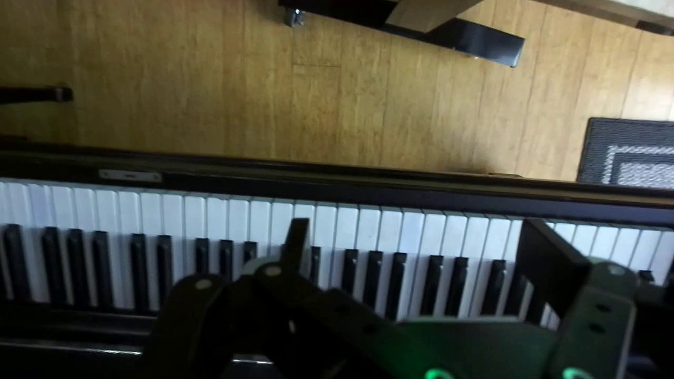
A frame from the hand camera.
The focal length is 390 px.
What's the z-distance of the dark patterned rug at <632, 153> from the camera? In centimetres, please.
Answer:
113.8 centimetres, roughly.
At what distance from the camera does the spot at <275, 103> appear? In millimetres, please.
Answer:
About 1119 millimetres from the camera.
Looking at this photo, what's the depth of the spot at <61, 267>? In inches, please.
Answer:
17.0 inches, roughly.
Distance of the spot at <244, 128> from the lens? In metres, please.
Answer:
Maybe 1.142 metres.
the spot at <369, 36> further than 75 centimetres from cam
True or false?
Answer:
True
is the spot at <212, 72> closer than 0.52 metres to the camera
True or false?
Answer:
False
